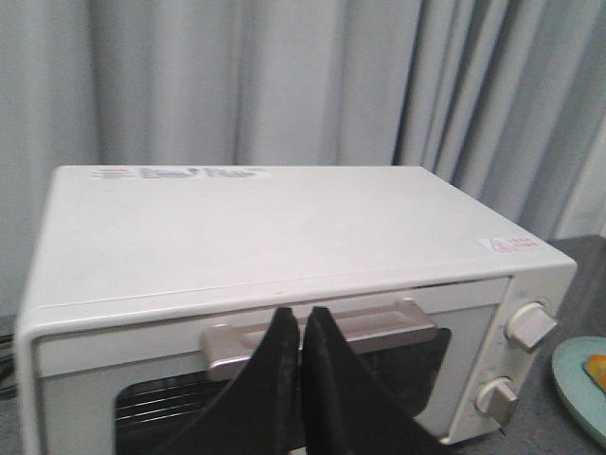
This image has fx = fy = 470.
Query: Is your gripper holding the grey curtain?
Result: No, it's in the background.
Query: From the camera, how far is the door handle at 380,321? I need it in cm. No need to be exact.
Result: 27 centimeters.
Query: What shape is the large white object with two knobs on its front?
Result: It is shaped like a rectangular box.
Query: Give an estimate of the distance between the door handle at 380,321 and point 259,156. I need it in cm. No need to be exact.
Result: 34 centimeters.
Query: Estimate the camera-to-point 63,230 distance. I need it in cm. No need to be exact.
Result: 29 centimeters.
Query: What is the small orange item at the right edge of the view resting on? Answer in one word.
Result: Plate
